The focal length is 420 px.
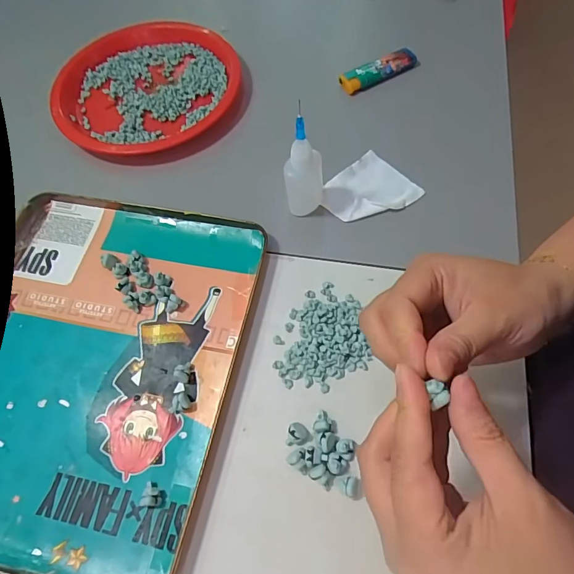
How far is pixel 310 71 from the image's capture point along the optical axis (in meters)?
0.611

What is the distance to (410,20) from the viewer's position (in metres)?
0.513

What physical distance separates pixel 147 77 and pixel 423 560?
1.531ft

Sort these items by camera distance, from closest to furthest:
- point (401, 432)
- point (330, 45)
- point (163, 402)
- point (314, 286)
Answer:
point (401, 432) < point (163, 402) < point (314, 286) < point (330, 45)

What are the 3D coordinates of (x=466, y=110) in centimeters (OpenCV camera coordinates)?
(30.4, -29.9, 70.5)

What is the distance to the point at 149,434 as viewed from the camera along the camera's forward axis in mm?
273

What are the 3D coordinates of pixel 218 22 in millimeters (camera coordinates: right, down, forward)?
(-92, -354, 556)

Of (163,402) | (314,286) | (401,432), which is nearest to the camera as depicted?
(401,432)

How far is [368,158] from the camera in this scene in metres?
0.364

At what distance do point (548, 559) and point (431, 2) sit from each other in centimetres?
54.1

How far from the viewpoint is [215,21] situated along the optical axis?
55.7 cm

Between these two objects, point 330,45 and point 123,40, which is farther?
point 330,45

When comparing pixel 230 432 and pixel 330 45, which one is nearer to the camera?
pixel 230 432

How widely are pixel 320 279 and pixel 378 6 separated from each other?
0.374 meters

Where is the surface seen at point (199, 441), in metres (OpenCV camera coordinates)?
(-0.057, 0.100, 0.269)

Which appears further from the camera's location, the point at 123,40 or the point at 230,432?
the point at 123,40

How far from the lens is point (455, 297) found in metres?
0.208

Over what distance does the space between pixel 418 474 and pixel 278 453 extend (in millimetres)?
131

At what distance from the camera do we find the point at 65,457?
27.1cm

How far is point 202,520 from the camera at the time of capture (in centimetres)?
25.1

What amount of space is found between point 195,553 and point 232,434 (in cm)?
6.9

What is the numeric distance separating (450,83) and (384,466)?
64.6 cm

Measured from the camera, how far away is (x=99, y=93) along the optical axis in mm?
427
